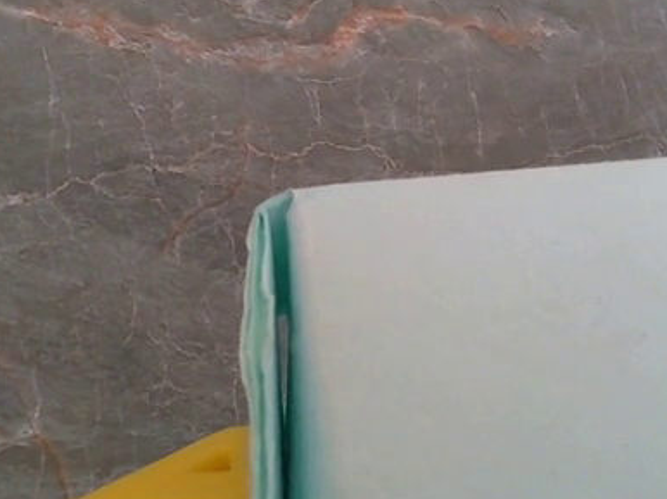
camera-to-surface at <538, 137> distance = 0.230 m
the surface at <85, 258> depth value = 0.160 m
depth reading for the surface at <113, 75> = 0.171 m
